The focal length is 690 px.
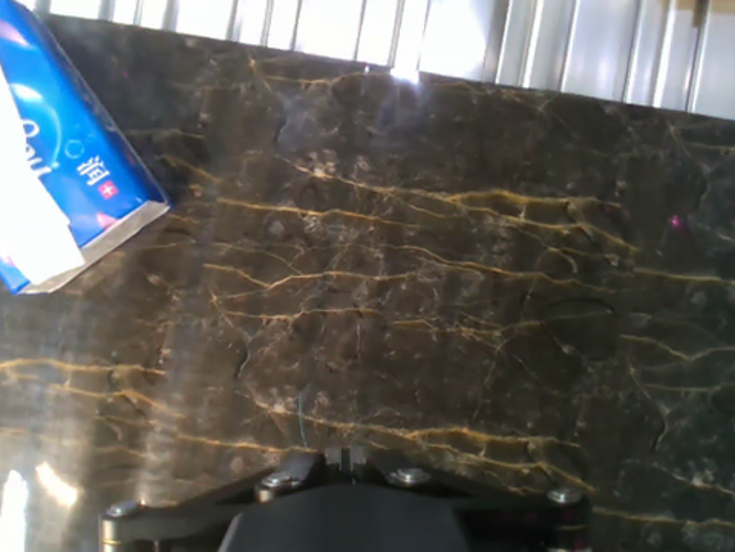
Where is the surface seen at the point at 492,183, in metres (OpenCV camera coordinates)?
(0.069, -0.051, 0.384)

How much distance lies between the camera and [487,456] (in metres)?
0.40

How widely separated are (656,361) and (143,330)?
0.28m

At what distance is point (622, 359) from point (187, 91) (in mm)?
282

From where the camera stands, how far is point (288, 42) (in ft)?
1.29

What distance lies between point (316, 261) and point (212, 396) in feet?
0.32

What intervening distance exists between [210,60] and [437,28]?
12.8cm

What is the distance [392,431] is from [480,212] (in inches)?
5.34

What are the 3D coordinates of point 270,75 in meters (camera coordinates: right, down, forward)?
(-0.054, -0.111, 0.384)

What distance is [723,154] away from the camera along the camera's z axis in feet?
1.18

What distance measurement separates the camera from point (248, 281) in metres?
0.39

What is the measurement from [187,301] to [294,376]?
7.4 centimetres

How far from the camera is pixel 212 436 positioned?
0.39 m

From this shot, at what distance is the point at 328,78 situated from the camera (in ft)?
1.25

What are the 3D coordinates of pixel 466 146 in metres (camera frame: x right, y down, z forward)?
(0.055, -0.072, 0.384)

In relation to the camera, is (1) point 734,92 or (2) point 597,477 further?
(2) point 597,477

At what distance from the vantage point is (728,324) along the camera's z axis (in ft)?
1.21

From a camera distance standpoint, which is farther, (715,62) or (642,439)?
(642,439)

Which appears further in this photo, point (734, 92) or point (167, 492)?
point (167, 492)

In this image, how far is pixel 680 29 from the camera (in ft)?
1.18

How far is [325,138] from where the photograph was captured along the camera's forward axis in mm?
386
